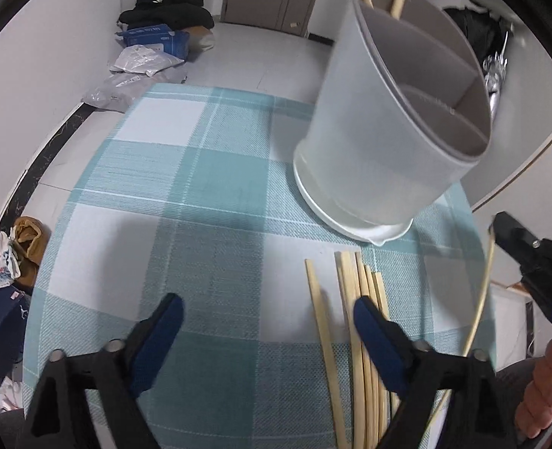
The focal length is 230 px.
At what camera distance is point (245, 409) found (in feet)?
0.322

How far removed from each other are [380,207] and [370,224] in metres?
0.026

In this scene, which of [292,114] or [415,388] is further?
[292,114]

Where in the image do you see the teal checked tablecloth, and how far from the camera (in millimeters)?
[199,189], 161 millimeters

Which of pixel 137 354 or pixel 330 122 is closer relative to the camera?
pixel 137 354

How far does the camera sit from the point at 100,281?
0.111 m

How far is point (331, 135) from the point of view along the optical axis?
4.87 inches

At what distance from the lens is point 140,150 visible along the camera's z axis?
0.166 m

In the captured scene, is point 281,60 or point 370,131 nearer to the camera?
point 370,131

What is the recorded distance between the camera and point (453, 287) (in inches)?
6.83

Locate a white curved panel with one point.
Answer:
(545,195)

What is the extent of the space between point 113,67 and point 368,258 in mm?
1253

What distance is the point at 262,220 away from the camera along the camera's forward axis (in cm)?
16.1

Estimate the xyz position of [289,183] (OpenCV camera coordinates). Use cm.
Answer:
(1.1, -3.3, 18.4)

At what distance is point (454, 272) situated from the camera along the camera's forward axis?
7.18 inches

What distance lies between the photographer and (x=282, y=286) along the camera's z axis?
0.463 ft

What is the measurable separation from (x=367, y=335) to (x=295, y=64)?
1.626 meters

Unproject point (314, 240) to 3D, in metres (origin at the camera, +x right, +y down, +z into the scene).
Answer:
(0.027, 0.011, 0.163)

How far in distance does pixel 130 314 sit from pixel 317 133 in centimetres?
15.8

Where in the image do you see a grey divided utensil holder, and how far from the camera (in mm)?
(387,137), 94 mm
